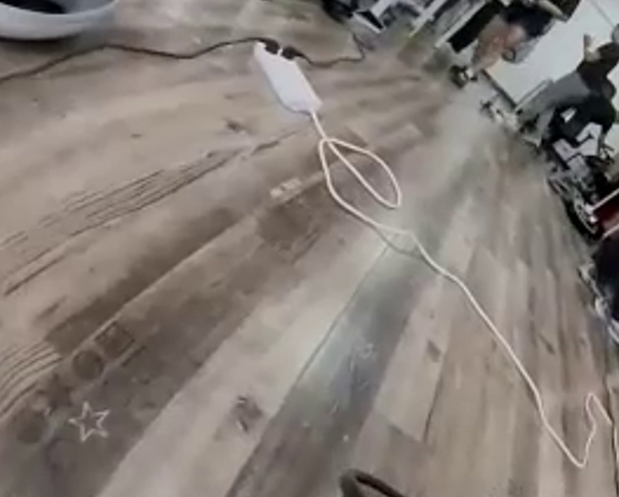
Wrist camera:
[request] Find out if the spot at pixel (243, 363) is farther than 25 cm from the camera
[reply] Yes.
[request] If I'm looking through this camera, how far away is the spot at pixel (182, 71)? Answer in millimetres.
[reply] The depth is 721 mm.
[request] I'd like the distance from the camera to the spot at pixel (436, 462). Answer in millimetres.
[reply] That's 427 mm.
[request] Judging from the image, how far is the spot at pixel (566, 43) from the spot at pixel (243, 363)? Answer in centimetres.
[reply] It comes to 648.1 cm.
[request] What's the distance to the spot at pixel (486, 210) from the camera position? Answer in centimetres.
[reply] Estimated at 123.1 cm.
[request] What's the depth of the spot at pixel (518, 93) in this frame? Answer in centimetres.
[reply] Looks like 495.3 cm.
